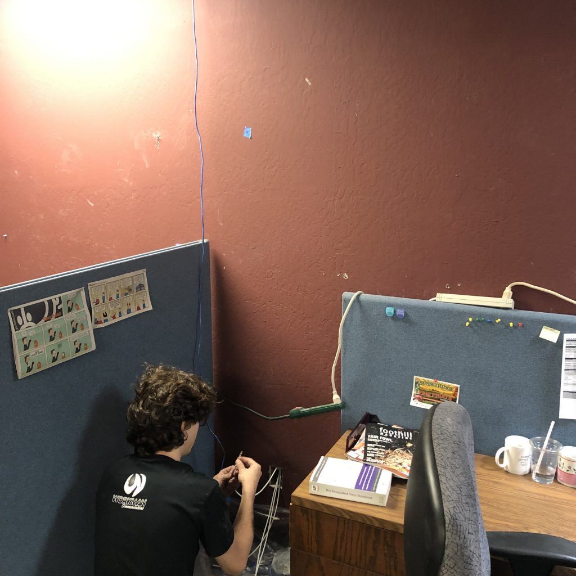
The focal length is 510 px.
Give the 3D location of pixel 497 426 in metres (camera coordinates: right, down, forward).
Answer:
(0.61, 0.40, 1.50)

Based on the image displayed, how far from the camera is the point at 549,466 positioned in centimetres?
138

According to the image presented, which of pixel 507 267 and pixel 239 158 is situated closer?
pixel 507 267

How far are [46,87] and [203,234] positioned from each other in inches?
36.7

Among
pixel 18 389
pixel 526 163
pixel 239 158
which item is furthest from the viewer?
pixel 239 158

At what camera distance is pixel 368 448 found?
4.91ft

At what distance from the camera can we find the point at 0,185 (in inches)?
90.0

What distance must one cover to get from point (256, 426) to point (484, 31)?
5.07 ft

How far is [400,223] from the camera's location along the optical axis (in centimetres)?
162

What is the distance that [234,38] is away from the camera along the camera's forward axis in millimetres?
1735

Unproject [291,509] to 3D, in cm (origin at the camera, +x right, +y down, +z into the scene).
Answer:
(1, 58, 134)

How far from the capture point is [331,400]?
1854mm

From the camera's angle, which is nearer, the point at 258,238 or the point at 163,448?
the point at 163,448

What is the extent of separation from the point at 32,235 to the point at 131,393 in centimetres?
112

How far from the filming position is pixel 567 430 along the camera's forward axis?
143cm

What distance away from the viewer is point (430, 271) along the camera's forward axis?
1.60 meters

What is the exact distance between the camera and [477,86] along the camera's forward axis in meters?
1.45

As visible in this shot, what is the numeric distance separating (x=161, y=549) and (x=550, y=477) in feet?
3.31

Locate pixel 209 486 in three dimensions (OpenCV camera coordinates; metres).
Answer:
(-0.19, 0.48, 1.25)

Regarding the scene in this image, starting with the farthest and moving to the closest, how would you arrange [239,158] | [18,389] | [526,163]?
[239,158] > [526,163] > [18,389]

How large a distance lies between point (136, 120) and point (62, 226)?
23.2 inches

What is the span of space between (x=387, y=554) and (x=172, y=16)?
1825mm

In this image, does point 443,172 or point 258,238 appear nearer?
point 443,172
